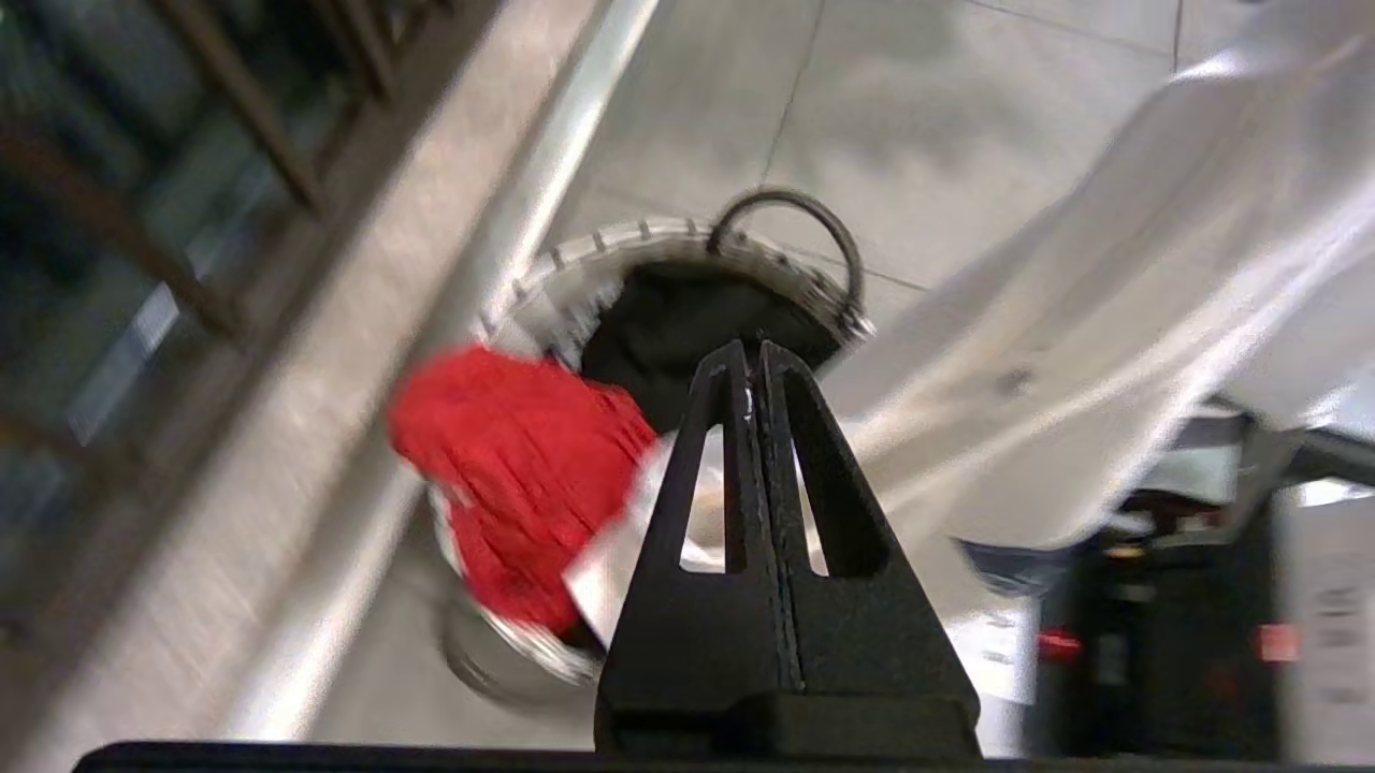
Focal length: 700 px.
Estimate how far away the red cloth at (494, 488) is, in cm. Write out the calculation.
Physical size ~ 16.3 cm
Opposite edges: (463, 562), (549, 360)
Apparent size = sqrt((549 - 463)**2 + (562 - 360)**2) = 220 px
Depth = focal length * physical size / apparent size = 700 * 16.3 / 220 = 51.9 cm
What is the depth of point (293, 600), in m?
0.57
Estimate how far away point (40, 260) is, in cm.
42.6
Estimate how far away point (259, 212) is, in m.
0.58
